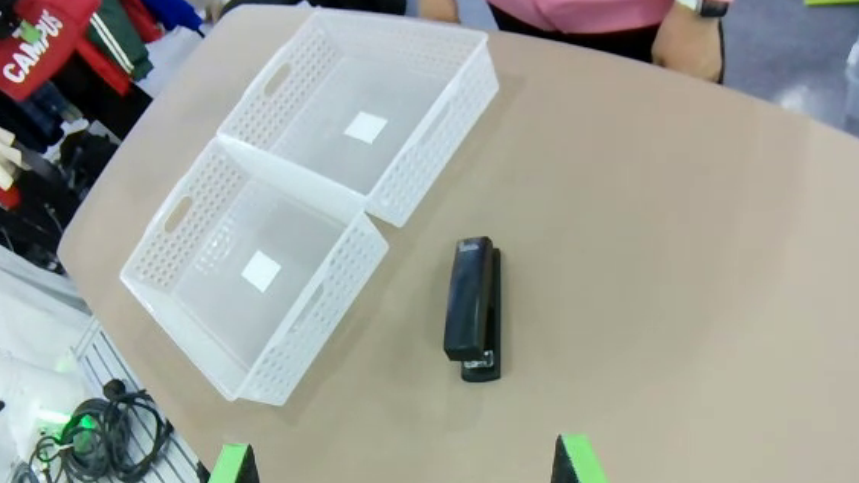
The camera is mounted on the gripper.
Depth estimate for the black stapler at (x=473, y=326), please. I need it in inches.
Close to 16.2in.
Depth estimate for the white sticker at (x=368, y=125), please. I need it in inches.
Close to 24.9in.
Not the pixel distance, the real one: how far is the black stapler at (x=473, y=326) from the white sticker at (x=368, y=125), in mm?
It's about 326mm.
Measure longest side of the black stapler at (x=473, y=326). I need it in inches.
Somewhere around 4.7in.
